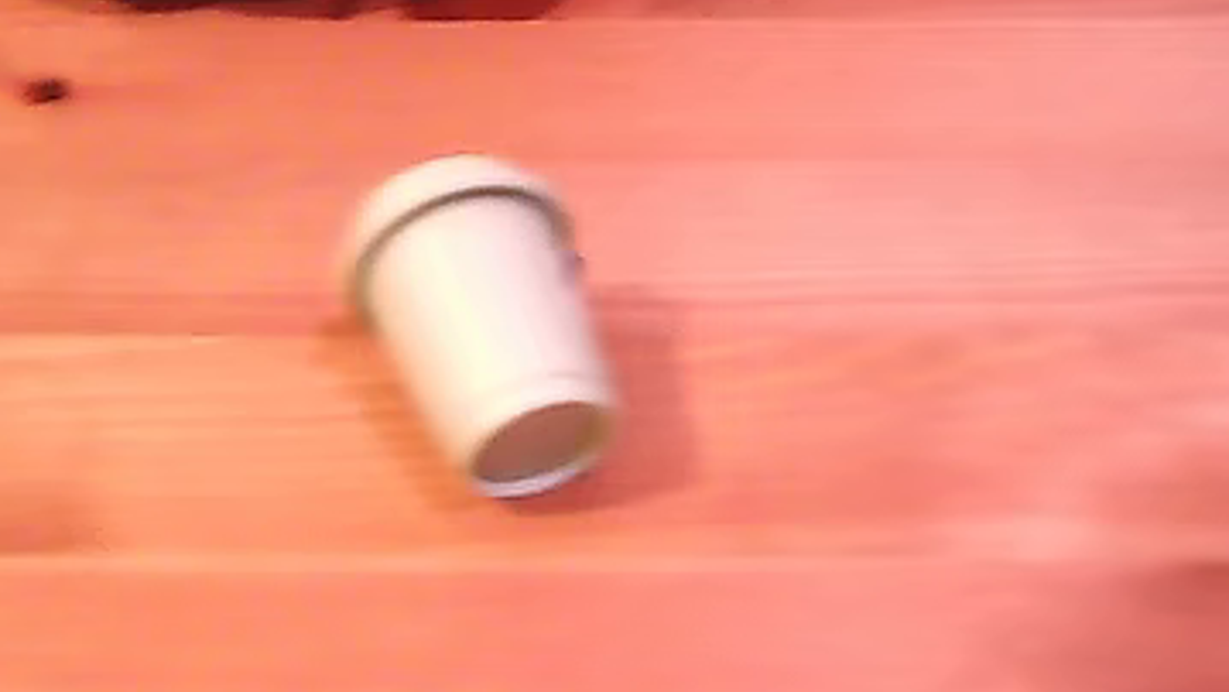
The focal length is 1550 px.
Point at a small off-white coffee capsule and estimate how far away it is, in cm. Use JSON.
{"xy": [480, 323], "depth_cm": 21.6}
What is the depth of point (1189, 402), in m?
0.238
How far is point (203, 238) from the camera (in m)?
0.272
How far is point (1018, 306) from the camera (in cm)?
25.4
